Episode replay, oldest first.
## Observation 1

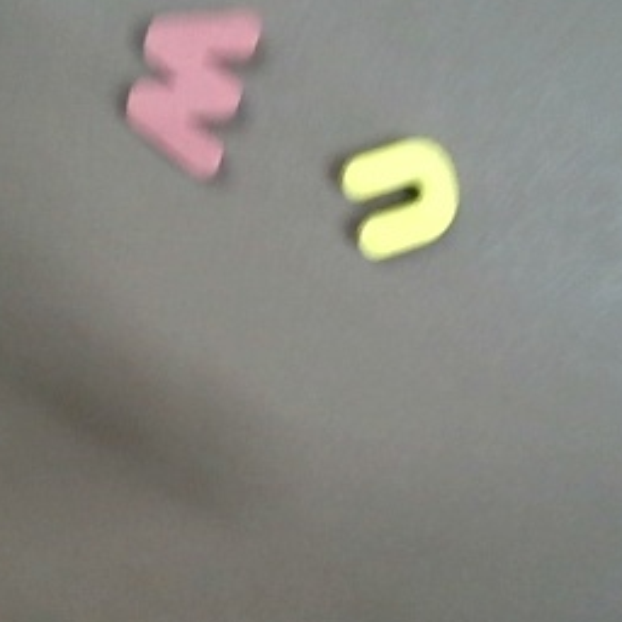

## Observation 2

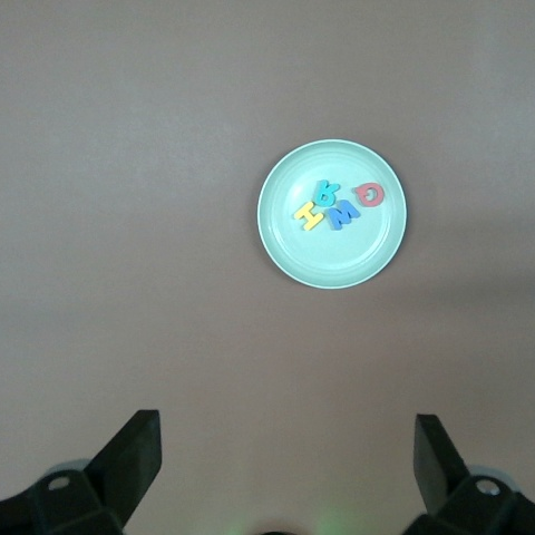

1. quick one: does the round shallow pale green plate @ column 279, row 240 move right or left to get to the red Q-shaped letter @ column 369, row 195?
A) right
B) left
A)
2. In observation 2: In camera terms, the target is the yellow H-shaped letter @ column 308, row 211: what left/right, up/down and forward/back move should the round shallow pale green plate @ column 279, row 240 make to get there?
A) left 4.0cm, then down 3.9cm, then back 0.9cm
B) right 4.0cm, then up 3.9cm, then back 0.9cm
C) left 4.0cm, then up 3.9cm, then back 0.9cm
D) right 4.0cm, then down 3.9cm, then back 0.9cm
B)
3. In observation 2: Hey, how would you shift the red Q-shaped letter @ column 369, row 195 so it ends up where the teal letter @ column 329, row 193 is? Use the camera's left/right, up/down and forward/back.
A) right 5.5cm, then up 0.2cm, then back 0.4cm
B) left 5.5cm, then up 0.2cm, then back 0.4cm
B)
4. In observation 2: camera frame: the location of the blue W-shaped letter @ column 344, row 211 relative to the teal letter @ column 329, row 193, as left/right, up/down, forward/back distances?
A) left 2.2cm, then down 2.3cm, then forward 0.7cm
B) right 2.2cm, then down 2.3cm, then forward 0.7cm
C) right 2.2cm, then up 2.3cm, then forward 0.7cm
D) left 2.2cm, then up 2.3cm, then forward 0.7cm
B)
